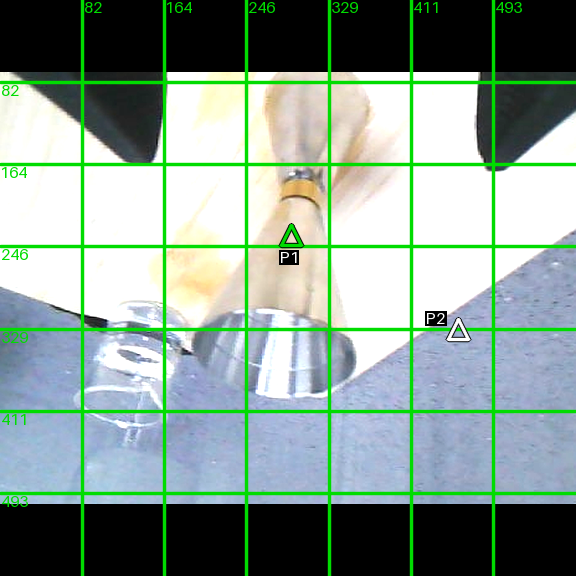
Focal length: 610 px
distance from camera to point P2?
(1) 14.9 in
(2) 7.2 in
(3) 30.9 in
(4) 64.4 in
(1) 14.9 in

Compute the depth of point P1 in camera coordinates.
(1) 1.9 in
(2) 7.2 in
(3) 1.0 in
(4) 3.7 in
(2) 7.2 in

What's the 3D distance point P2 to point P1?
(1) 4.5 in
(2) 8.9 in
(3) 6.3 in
(2) 8.9 in

